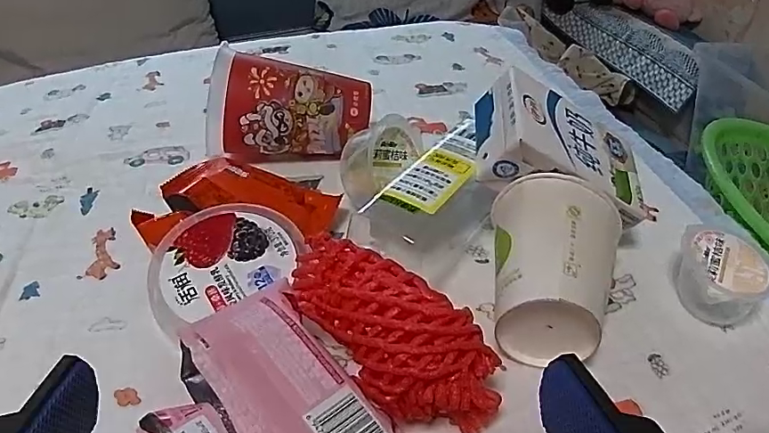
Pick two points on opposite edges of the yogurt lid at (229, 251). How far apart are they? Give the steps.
True size ≈ 8.6 cm
Endpoints: (149, 296), (288, 219)
Size in the image = √((288 − 149)² + (296 − 219)²) = 159 px
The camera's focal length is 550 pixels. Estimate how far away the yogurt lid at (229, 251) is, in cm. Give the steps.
Distance from the camera = focal length × true size / size in the image = 550 × 8.6 / 159 = 29.7 cm
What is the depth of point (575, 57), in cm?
113.8
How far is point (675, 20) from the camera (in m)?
1.06
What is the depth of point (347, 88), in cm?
39.3
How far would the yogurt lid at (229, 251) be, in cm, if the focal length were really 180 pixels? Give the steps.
Distance from the camera = focal length × true size / size in the image = 180 × 8.6 / 159 = 9.7 cm
